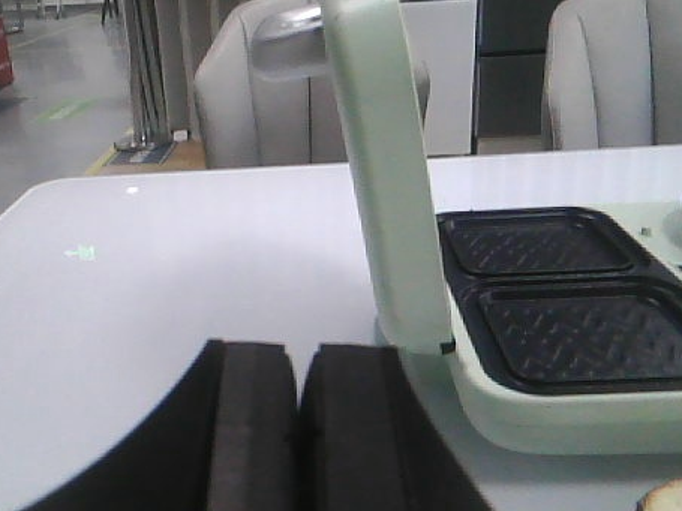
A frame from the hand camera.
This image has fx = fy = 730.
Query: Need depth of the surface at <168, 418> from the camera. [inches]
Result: 3.6 in
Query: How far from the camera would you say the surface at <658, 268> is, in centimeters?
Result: 47.7 cm
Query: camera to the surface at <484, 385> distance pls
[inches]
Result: 14.4 in
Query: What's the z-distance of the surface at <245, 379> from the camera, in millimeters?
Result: 103 mm
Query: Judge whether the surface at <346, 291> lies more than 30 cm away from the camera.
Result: Yes
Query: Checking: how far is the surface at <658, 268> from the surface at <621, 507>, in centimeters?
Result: 16.5 cm
